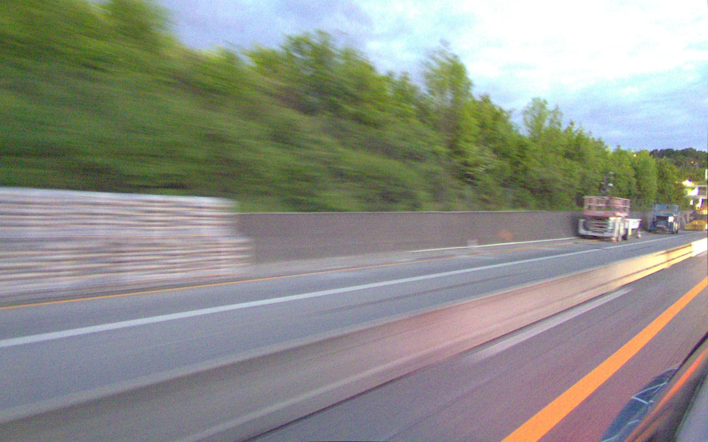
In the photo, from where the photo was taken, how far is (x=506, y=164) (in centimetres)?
2626

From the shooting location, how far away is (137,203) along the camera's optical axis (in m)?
7.16

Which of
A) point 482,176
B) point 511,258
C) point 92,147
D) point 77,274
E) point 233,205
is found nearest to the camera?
point 77,274

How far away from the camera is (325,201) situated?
12947 mm

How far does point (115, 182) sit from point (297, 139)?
720 cm

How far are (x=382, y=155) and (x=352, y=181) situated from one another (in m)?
3.82

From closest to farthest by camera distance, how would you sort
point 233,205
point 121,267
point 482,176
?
point 121,267, point 233,205, point 482,176

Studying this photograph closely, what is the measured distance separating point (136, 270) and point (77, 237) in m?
1.17

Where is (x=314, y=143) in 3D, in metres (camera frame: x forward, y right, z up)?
(15.71, -1.48, 3.05)

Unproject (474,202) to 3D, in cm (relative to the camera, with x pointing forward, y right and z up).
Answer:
(2364, 810, 92)

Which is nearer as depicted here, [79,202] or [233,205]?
[79,202]

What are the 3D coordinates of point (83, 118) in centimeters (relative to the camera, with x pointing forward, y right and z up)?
(885, -642, 228)

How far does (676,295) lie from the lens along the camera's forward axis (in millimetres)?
7119

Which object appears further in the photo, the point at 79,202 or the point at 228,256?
the point at 228,256

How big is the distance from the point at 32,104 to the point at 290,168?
7170 mm

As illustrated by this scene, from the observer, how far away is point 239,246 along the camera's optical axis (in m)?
8.48

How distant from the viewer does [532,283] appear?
8347mm

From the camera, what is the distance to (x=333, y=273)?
9548mm

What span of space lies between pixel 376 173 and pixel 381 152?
2.34 m

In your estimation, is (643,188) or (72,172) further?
(643,188)

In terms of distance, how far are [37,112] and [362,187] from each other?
34.0ft

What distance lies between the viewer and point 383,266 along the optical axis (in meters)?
10.8

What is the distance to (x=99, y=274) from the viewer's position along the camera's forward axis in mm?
7493
